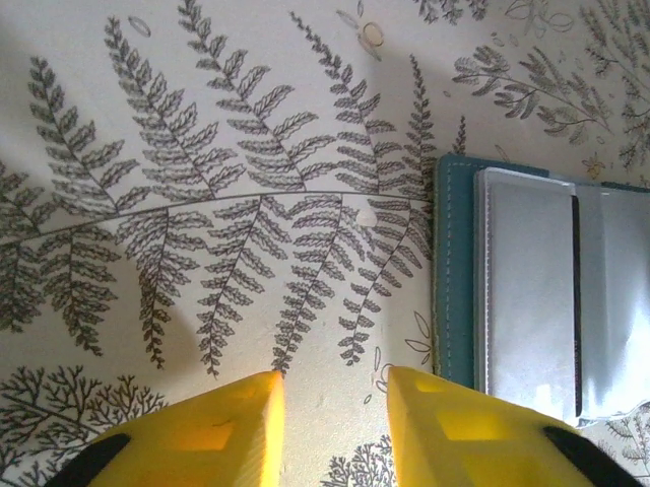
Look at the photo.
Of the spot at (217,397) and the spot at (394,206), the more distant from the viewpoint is the spot at (394,206).
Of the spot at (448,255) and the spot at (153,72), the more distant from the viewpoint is the spot at (448,255).
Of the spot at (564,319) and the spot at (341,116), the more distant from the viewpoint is the spot at (564,319).
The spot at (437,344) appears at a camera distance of 12.7cm.
